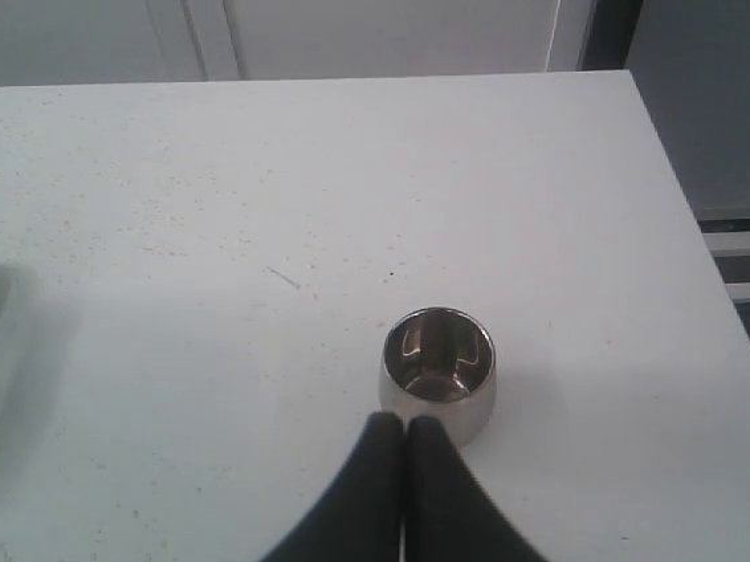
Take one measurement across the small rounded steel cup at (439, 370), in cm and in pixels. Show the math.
Physical size ≈ 7.4 cm
Edge pixels: (384, 344), (494, 396)
Apparent size = √((494 - 384)² + (396 - 344)²) = 122 px
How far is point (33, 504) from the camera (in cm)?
40.9
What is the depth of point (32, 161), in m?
0.618
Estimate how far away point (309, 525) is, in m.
0.079
